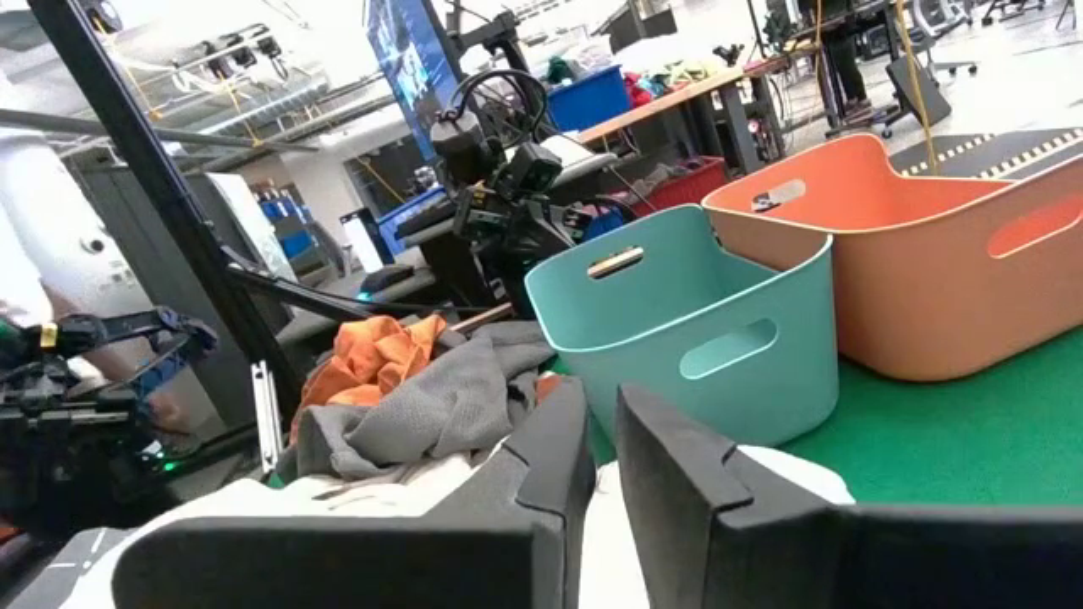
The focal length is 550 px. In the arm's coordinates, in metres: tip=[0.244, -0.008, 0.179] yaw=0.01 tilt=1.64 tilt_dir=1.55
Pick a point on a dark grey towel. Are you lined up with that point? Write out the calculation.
Dark grey towel: pixel (449, 413)
Going straight down, the gripper lands: below the image
Error right in the image ~ -0.137 m
Error up in the image ~ 0.288 m
Image right, in the arm's axes = (cos(yaw), sin(yaw)) = (cos(0.01), sin(0.01)) = (1.000, 0.010)
Image up, in the arm's axes = (-sin(yaw), cos(yaw)) = (-0.010, 1.000)
Move = error right * image right + error up * image up = -0.137 * (1.000, 0.010) + 0.288 * (-0.010, 1.000) = (-0.140, 0.287) m
Goal = tip + move = (0.244, -0.008) + (-0.140, 0.287) = (0.104, 0.279) m
Length of the move = sqrt((-0.140)**2 + 0.287**2) = 0.319 m
Lined up (within 0.02 m)? 0.319 >= 0.02, so no
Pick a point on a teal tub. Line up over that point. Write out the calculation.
Teal tub: pixel (670, 339)
Going straight down, the gripper lands: below the image
Error right in the image ~ 0.034 m
Error up in the image ~ 0.195 m
Image right, in the arm's axes = (cos(yaw), sin(yaw)) = (cos(0.01), sin(0.01)) = (1.000, 0.010)
Image up, in the arm's axes = (-sin(yaw), cos(yaw)) = (-0.010, 1.000)
Move = error right * image right + error up * image up = 0.034 * (1.000, 0.010) + 0.195 * (-0.010, 1.000) = (0.032, 0.195) m
Goal = tip + move = (0.244, -0.008) + (0.032, 0.195) = (0.276, 0.187) m
Length of the move = sqrt(0.032**2 + 0.195**2) = 0.198 m
Lined up to begin with (within 0.02 m)? 0.198 >= 0.02, so no
